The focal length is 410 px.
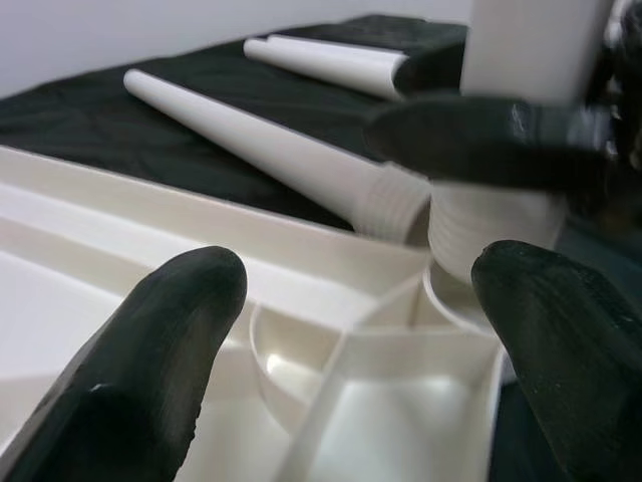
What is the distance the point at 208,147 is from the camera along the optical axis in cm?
37.3

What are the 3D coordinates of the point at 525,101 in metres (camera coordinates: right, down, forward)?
(0.046, -0.033, 0.094)

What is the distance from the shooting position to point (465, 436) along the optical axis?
0.498 ft

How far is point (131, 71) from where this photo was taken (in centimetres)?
53.3

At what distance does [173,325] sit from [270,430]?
109 millimetres

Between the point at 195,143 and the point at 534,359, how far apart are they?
366mm

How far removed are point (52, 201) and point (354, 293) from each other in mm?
228

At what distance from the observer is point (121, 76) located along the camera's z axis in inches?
20.63

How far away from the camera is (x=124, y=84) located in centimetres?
50.0

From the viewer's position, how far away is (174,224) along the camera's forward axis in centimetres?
25.6

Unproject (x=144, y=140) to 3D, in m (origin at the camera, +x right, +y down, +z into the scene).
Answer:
(-0.176, -0.099, 0.395)

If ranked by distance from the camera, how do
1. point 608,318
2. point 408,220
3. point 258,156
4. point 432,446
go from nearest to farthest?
point 608,318
point 432,446
point 408,220
point 258,156

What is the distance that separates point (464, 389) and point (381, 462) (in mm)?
46

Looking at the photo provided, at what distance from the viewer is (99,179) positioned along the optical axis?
0.900 ft

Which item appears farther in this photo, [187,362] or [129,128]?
[129,128]

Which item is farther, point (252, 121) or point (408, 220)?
point (252, 121)

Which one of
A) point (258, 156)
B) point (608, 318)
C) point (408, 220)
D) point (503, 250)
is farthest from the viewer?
point (258, 156)

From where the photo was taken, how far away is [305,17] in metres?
0.80

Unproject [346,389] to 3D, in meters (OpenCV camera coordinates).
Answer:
(0.009, 0.061, 0.169)

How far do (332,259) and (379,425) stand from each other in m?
0.09

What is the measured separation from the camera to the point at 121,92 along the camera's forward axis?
0.50 metres

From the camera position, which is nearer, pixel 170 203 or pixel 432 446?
pixel 432 446

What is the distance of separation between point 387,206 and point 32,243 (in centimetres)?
21.5
